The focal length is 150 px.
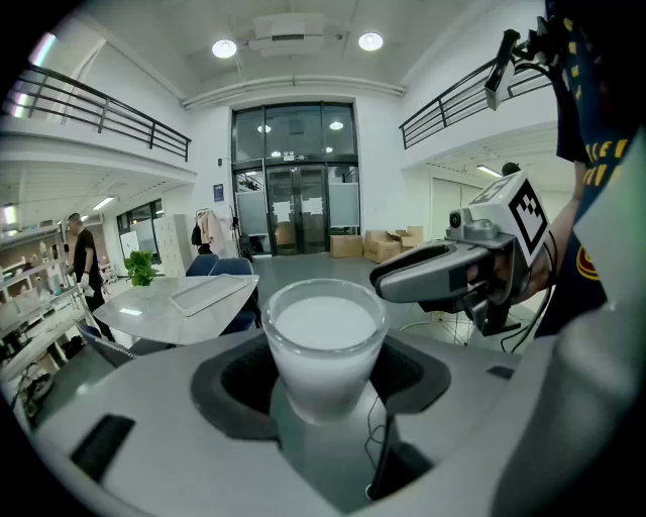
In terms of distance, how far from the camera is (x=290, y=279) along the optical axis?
2.816 metres

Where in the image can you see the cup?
(326,343)

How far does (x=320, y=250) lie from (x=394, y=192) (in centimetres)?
273.9

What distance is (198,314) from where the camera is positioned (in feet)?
1.759

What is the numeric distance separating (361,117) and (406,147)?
1.498 m

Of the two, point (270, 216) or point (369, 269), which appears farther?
point (270, 216)

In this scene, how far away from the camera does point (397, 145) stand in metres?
3.566

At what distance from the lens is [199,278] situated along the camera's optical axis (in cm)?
94.6

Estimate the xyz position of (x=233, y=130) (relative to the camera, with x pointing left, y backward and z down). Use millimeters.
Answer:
(2563, -3276, -3577)

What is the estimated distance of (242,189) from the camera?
3.778 metres

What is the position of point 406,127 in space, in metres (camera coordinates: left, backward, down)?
(-2.341, -3.211, -3.577)

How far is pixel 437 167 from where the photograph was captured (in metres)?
3.850

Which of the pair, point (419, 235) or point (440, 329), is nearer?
point (440, 329)

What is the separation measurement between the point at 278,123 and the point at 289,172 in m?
1.545

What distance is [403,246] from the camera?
3203 mm

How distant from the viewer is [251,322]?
3.192 feet

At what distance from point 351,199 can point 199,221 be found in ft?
13.413
